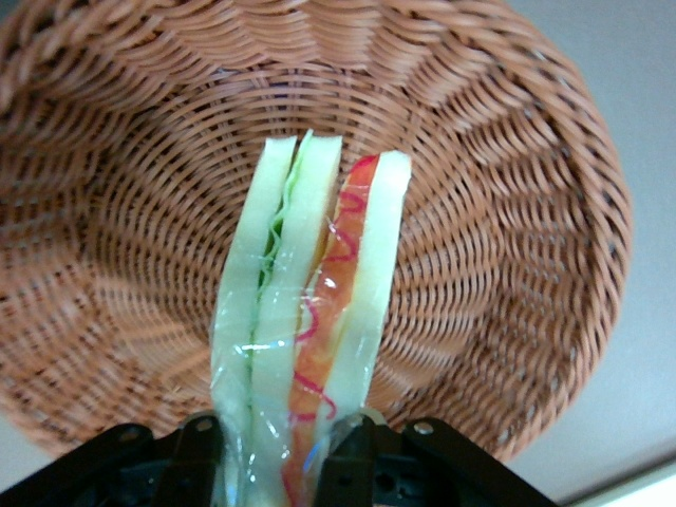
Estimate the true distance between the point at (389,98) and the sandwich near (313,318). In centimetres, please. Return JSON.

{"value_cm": 10.4}

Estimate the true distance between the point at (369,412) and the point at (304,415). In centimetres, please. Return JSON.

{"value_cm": 2.0}

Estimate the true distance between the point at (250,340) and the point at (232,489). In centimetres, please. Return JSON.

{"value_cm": 4.1}

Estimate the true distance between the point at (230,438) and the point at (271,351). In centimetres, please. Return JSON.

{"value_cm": 2.7}

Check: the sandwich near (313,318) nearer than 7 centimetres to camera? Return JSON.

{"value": false}

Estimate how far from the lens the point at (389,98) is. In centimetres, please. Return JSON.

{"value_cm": 17.5}

